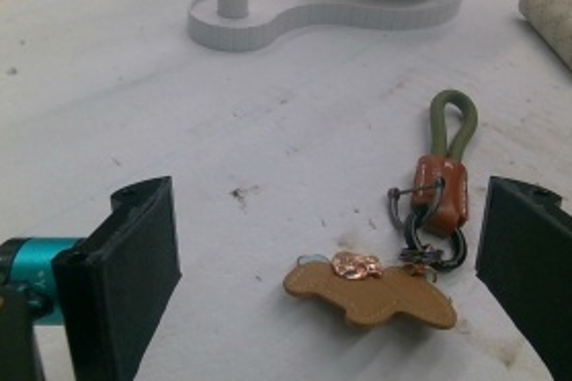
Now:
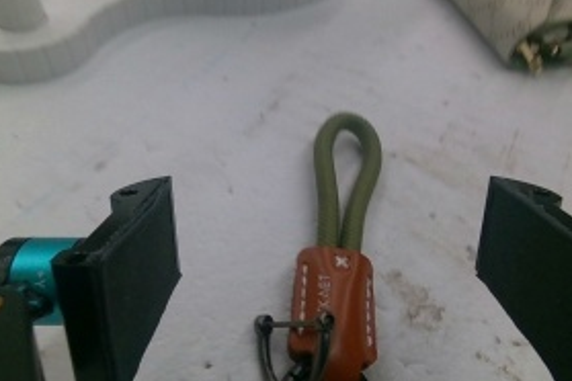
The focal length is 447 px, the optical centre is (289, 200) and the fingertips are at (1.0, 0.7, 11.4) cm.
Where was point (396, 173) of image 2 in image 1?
[487, 134]
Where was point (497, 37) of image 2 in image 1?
out of view
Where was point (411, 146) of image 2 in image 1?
[499, 121]
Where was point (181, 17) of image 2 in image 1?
[333, 25]
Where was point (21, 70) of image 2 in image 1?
[232, 41]
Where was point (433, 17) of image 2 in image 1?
[524, 46]
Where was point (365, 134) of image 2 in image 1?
[467, 106]
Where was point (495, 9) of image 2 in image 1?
out of view
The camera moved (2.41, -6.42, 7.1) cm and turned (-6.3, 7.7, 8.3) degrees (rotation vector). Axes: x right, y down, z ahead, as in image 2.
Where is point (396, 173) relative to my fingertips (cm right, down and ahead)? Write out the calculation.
In image 1: (487, 134)
Lens distortion: small
With the camera's turn undone = (487, 134) rotated by (6.3, -7.7, -8.3) degrees = (408, 64)
Parallax in y = 64 - 173 = -109 px
Pixels from centre = 64 - 200 = -136 px
Depth = (focal length * move down - pixels from centre * move ahead) / parallax = (447 * (-6.42) - (-136) * 7.1) / (-109) = (-2869.74 - (-965.6)) / (-109) = -1904.14 / (-109) = 17.5 cm
Right of the camera = (x - centre x) * depth / focal length = (396 - 289) * 17.5 / 447 = 4.2 cm
Down from the camera = (y - centre y) * depth / focal length = (173 - 200) * 17.5 / 447 = -1.1 cm
From the fingertips = (right, down, depth) - fingertips = (4.2, -1.1, 17.5) - (1.0, 0.7, 11.4) = (3.2, -1.8, 6.1) cm
Between the fingers? no
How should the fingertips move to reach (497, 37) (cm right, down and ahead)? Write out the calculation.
In image 1: out of view, so can't triangulate
Depth ~ 22.6 cm
Right of the camera = (x - centre x) * depth / focal length = (497 - 289) * 22.6 / 447 = 10.5 cm
Down from the camera = (y - centre y) * depth / focal length = (37 - 200) * 22.6 / 447 = -8.2 cm
From the fingertips = (right, down, depth) - fingertips = (10.5, -8.2, 22.6) - (1.0, 0.7, 11.4) = (9.5, -8.9, 11.2) cm
Between the fingers? no
